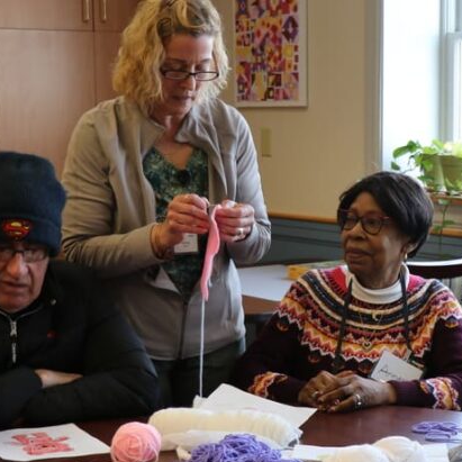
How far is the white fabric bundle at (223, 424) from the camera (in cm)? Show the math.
Edges: (155, 429), (296, 427)
True span ≈ 27.6 cm
Span in pixels = √((296 - 155)² + (429 - 427)²) = 141 px
Focal length ≈ 1130 px
Depth = focal length × true span / span in pixels = 1130 × 27.6 / 141 = 221.2 cm
